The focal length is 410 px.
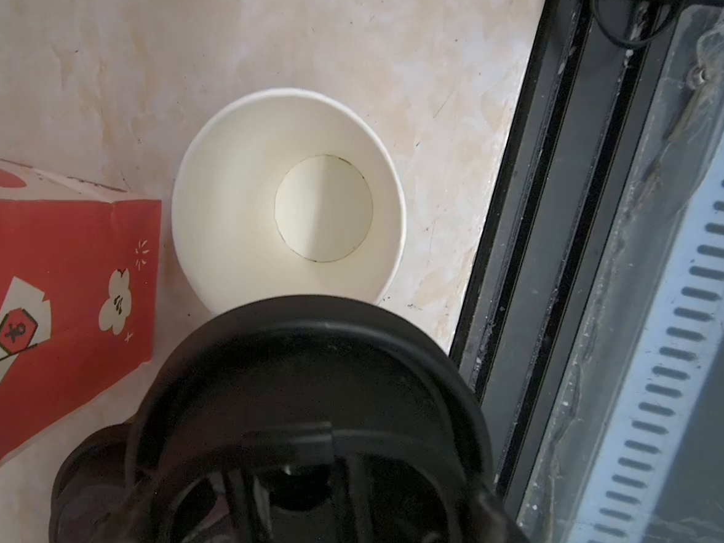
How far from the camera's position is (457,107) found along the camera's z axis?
24.4cm

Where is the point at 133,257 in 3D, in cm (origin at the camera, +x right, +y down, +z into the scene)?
(-13.7, -0.8, 22.9)

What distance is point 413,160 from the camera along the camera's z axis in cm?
25.0

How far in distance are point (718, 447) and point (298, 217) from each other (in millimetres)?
271

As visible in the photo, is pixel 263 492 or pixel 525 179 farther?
pixel 525 179

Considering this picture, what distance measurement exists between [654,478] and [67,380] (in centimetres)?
33.2

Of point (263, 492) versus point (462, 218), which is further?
point (462, 218)

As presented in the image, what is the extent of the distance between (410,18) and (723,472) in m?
0.301

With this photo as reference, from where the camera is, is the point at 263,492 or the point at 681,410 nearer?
the point at 263,492

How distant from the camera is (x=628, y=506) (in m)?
0.277

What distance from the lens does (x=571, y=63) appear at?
23.8cm

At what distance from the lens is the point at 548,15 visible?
9.27 inches

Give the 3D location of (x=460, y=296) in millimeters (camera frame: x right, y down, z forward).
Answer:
(57, 14, 263)

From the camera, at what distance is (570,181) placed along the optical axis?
24.8 cm

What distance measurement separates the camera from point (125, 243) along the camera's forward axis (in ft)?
0.719

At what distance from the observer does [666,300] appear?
25.4cm

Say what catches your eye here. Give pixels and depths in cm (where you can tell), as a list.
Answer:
- black lid (312, 354)
- table (343, 10): 23.6 cm

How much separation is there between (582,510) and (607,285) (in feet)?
0.436
